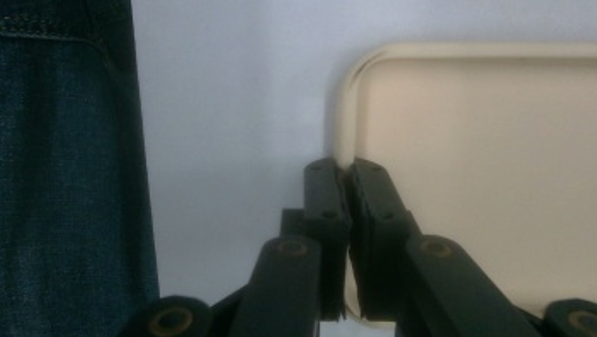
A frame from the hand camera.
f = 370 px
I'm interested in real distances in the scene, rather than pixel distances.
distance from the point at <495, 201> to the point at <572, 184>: 2.4cm
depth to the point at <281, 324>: 5.3cm
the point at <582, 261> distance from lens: 9.6cm
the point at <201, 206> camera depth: 11.4cm
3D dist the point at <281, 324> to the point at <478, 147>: 8.5cm
